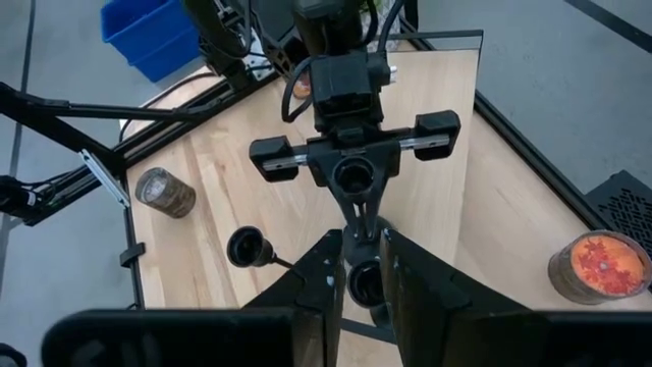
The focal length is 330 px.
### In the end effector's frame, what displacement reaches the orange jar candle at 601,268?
Right 31.3 cm, down 17.1 cm and forward 23.0 cm

